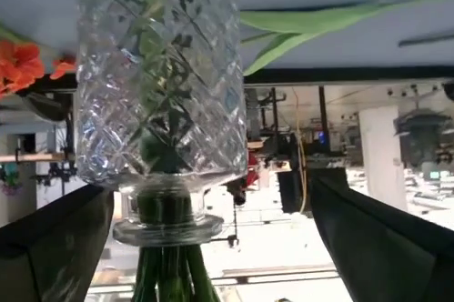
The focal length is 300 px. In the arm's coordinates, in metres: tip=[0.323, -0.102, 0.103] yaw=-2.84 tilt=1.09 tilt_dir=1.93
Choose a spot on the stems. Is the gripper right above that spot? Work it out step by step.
Stems: pixel (164, 274)
Where the gripper would land: above the image
Gap right in the image ≈ -0.019 m
Gap up in the image ≈ 0.019 m (as if seen from straight overhead; perspective puts the point's pixel below the landing spot)
Image right, in the arm's axes = (cos(yaw), sin(yaw)) = (cos(-2.84), sin(-2.84)) = (-0.955, -0.297)
Image up, in the arm's axes = (-sin(yaw), cos(yaw)) = (0.297, -0.955)
Move = gap right · image right + gap up · image up = -0.019 · (-0.955, -0.297) + 0.019 · (0.297, -0.955) = (0.024, -0.013) m
Goal = tip + move = (0.323, -0.102) + (0.024, -0.013) = (0.347, -0.115) m
Distance to move = √(0.024² + (-0.013)²) = 0.027 m
Lined up (within 0.02 m)? 0.027 ≥ 0.02, so no
